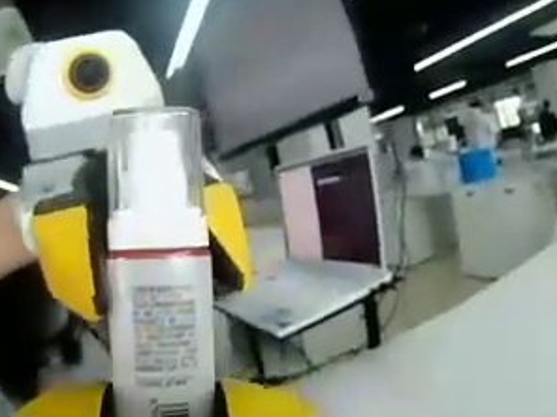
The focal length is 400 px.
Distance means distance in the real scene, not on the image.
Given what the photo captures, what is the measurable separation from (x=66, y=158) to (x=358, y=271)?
0.650 meters

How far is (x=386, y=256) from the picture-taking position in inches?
28.56

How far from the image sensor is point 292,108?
738 mm

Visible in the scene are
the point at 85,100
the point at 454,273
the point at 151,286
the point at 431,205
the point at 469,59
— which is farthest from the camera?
the point at 469,59

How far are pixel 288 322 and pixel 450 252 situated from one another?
3.565 metres

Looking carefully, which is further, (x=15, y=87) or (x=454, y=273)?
(x=454, y=273)

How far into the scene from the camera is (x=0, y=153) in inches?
148.11

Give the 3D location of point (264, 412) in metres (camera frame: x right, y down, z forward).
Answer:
(-0.001, 0.050, 0.090)

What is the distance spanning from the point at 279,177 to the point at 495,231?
227.7 centimetres

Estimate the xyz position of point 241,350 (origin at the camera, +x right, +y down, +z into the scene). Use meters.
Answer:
(-0.165, 0.734, 1.977)

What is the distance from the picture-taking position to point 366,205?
74.3 centimetres

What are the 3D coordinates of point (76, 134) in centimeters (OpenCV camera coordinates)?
(-10.1, -3.9, 18.2)

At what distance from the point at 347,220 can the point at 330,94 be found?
10.48 inches

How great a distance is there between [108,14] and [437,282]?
3.397 meters

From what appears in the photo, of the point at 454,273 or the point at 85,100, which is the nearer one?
the point at 85,100

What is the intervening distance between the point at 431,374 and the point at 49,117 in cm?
63.0

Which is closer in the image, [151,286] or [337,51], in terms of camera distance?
[151,286]

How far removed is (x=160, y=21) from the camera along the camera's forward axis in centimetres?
302.9

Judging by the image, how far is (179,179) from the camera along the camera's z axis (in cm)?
10.3

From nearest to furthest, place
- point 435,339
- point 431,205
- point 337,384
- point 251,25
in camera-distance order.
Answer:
point 337,384, point 435,339, point 251,25, point 431,205

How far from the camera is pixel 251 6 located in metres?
0.795

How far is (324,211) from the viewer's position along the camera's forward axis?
0.853 meters

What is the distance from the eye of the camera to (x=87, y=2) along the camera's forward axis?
8.106 feet
